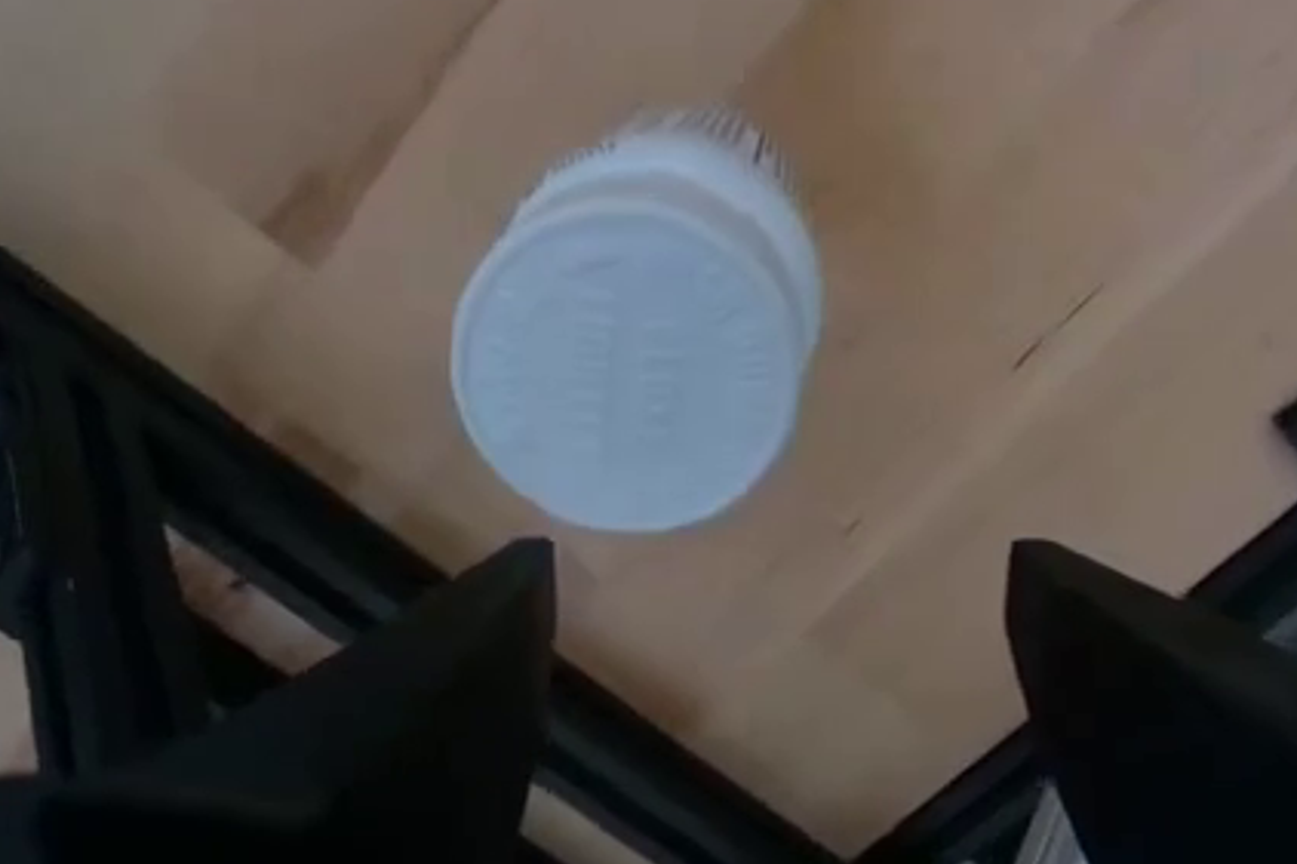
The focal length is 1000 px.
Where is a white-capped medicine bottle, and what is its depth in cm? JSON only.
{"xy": [640, 315], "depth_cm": 12.7}
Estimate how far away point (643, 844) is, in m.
0.252
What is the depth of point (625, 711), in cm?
25.7
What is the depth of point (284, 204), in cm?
21.9
